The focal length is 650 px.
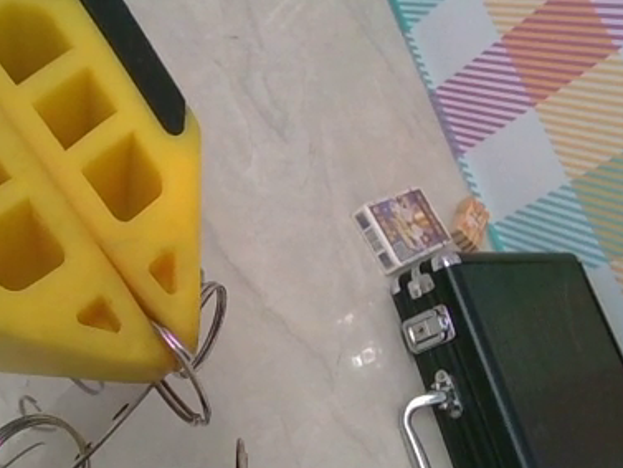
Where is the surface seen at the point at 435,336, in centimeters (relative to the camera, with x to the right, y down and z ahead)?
(9.0, 7.6, 48.8)

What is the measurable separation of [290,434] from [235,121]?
0.808ft

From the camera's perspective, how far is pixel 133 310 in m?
0.094

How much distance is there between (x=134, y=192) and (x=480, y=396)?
16.00 inches

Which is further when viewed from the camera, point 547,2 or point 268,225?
point 547,2

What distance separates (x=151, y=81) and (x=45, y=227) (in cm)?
2.8

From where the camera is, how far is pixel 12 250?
0.301 ft

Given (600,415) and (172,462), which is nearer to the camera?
(172,462)

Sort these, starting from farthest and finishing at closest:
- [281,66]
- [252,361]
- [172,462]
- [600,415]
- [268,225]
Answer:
[281,66] > [600,415] > [268,225] > [252,361] > [172,462]

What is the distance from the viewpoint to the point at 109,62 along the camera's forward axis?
0.314ft

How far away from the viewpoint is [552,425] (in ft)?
1.568

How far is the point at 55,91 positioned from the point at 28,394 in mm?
268

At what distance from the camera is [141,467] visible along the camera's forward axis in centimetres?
33.5

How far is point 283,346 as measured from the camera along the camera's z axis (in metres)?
0.440

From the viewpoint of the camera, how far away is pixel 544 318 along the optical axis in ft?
1.769

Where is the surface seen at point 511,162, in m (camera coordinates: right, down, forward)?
(0.205, -0.072, 0.710)

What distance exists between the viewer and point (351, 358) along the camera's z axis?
476 mm
